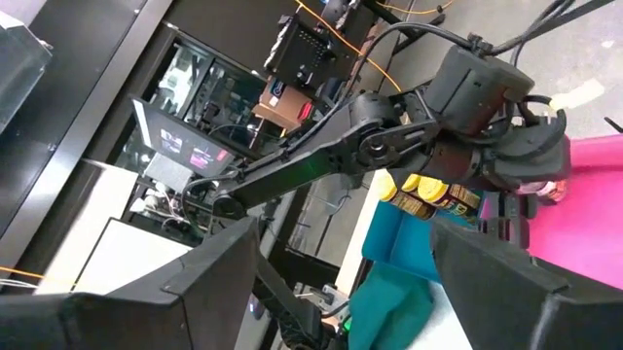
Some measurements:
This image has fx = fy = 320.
As for the spot at (589, 74) and the spot at (166, 195), the farther away is the spot at (166, 195).
A string stretched from the spot at (303, 19) to the spot at (28, 67) would measure 6.9 feet.
Of the pair the spot at (597, 147) and the spot at (303, 19), the one farther out is the spot at (303, 19).
Along the camera's viewing axis, the spot at (171, 18) is 10.2 feet out.
Relative to the camera, the spot at (420, 115) sits at a depth of 1.0 feet.
The spot at (28, 67) appears at a camera distance of 7.7 feet.
A straight line from the spot at (420, 115) to the spot at (166, 195) would be 10.1 feet long.
distance from the spot at (597, 147) to the spot at (589, 74) is roughly 4.4 feet
